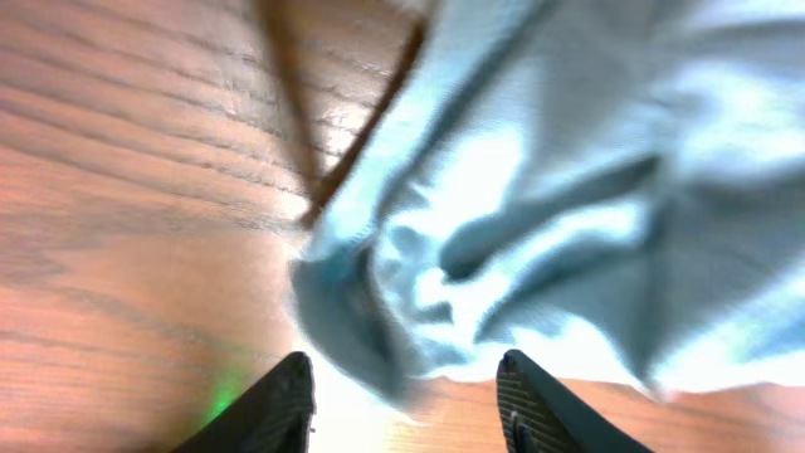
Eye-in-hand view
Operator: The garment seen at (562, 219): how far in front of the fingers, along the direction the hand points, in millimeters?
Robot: 32
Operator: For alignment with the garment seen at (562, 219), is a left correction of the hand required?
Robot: No
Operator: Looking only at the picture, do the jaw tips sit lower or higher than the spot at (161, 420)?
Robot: Higher
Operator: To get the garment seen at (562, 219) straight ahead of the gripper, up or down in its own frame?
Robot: up
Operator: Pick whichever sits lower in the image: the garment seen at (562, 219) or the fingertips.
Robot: The fingertips
